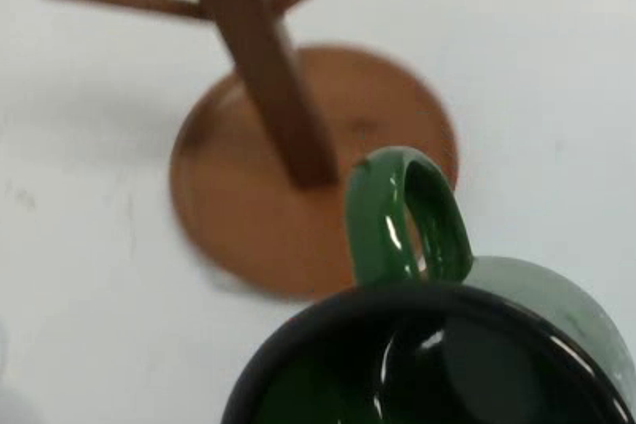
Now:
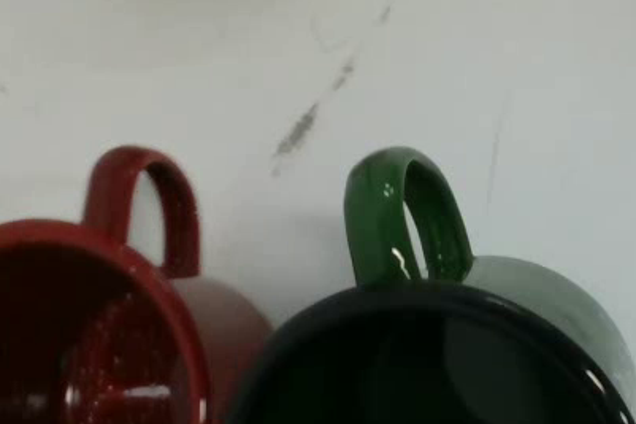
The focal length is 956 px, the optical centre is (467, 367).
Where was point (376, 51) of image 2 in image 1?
hidden
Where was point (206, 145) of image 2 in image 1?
hidden
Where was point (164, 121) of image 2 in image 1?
hidden
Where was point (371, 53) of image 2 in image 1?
hidden
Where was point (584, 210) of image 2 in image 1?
out of view
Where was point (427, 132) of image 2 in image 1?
out of view
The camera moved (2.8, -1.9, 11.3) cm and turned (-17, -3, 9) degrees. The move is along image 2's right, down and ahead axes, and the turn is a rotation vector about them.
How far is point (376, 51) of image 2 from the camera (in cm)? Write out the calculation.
Same point in image 1: hidden, so can't triangulate
Depth by eye: about 34.1 cm
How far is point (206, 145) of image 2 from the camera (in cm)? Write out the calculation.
Same point in image 1: hidden, so can't triangulate
Depth by eye: about 34.7 cm
